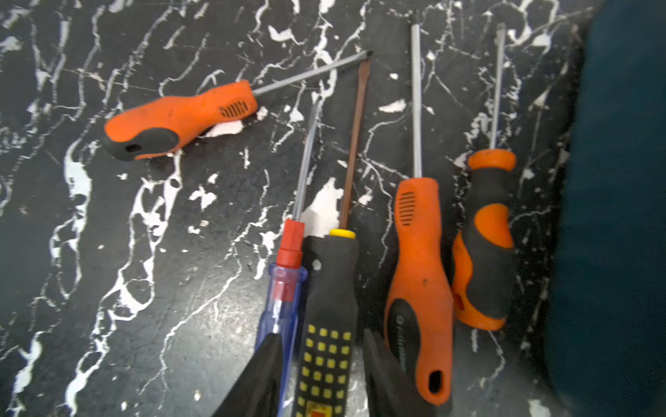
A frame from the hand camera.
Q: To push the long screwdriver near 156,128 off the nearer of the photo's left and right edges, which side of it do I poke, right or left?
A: Right.
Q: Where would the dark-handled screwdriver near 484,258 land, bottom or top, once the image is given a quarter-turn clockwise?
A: Bottom.
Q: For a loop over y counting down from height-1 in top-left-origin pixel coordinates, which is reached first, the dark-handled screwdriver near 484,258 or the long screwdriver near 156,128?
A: The dark-handled screwdriver.
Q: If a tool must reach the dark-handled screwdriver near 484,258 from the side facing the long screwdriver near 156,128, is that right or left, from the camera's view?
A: Left.
